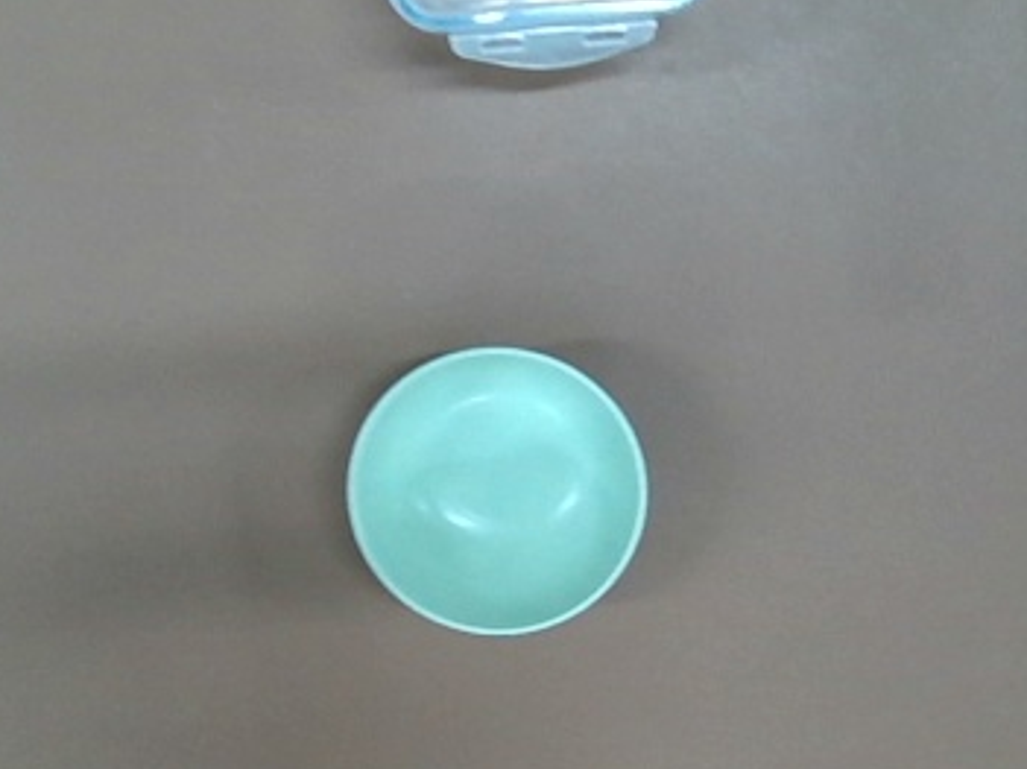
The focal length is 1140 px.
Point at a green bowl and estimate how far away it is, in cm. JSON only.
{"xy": [498, 486], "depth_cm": 55.7}
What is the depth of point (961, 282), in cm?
53.0
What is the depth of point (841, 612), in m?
0.57
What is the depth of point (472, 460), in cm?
55.4
